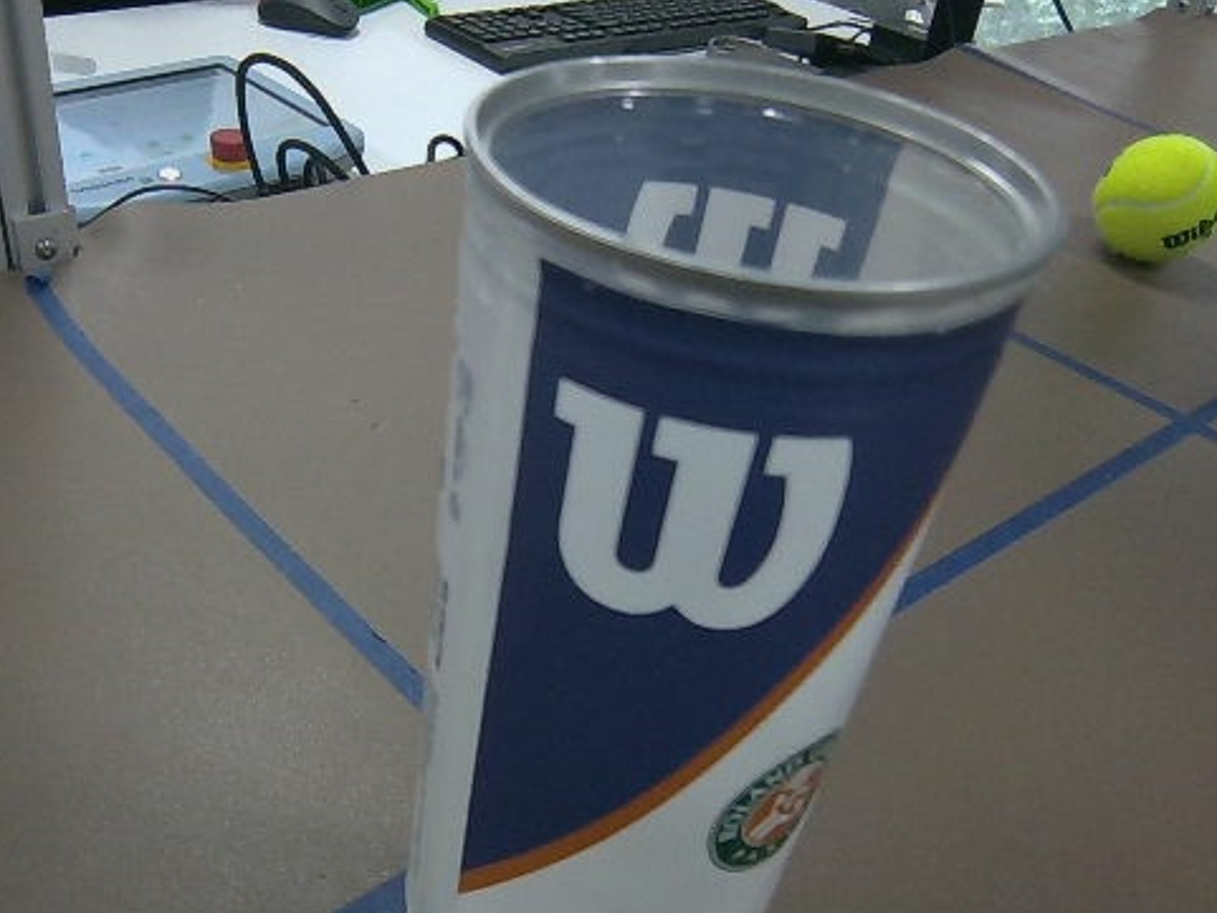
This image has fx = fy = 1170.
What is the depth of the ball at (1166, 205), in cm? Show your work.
True span ≈ 6.6 cm
Edges: (1135, 142), (1188, 248)
Span in the image = √((1188 − 1135)² + (248 − 142)²) = 119 px
Depth = focal length × true span / span in the image = 1170 × 6.6 / 119 = 64.9 cm
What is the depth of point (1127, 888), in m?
0.33
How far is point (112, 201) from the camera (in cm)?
78.0
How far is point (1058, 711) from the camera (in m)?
0.38
